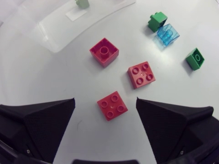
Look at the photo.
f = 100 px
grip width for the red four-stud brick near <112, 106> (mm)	32
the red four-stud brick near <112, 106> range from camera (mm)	133
